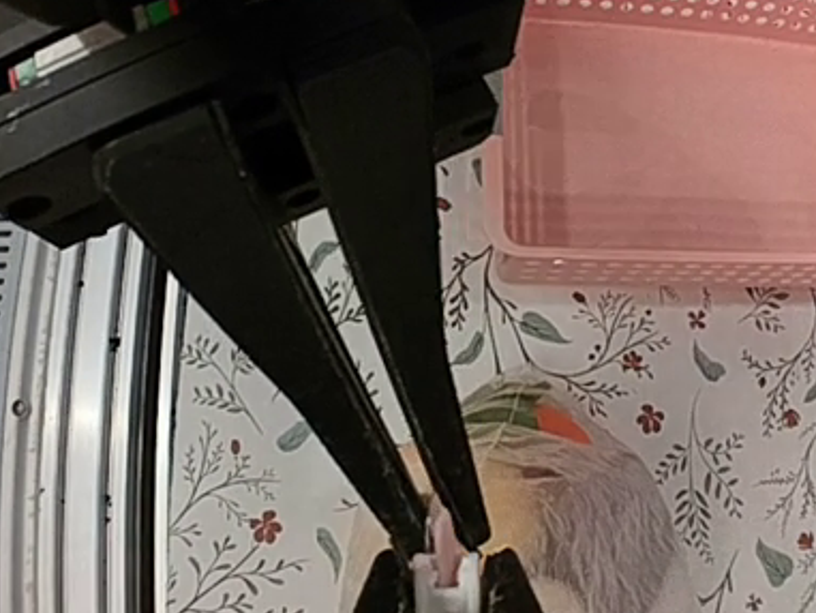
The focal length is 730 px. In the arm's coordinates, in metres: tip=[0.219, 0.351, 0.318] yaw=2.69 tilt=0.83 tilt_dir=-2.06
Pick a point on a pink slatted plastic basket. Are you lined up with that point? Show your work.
Pink slatted plastic basket: pixel (703, 123)
Spot straight below the gripper: (448, 576)
Offset right in the image ≈ 0.189 m
Offset up in the image ≈ 0.240 m
Image right, in the arm's axes = (cos(yaw), sin(yaw)) = (cos(2.69), sin(2.69)) = (-0.900, 0.436)
Image up, in the arm's axes = (-sin(yaw), cos(yaw)) = (-0.436, -0.900)
Move = offset right * image right + offset up * image up = 0.189 * (-0.900, 0.436) + 0.240 * (-0.436, -0.900) = (-0.275, -0.134) m
Goal = tip + move = (0.219, 0.351) + (-0.275, -0.134) = (-0.056, 0.217) m
Length of the move = sqrt((-0.275)^2 + (-0.134)^2) = 0.306 m
Lined up (within 0.02 m)? 0.306 >= 0.02, so no
